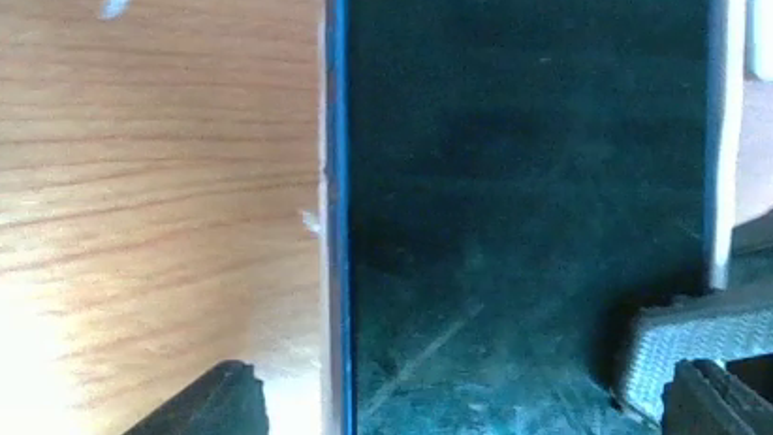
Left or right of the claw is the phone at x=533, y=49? Right.
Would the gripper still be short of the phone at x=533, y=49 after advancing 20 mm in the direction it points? Yes.
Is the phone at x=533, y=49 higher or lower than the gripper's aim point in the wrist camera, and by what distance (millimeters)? Up by 35 mm.
